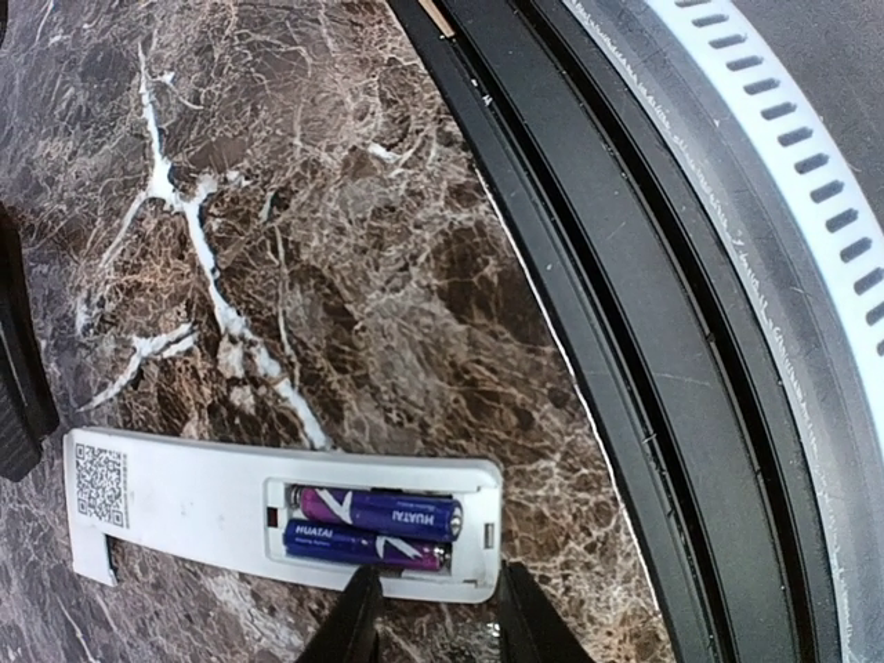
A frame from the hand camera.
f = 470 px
gripper approach offset of the QR label: 3.5 cm
gripper approach offset of the purple battery at (x=308, y=539): 1.8 cm
lateral gap from the jaws to the purple battery at (x=308, y=539): left by 3.4 cm
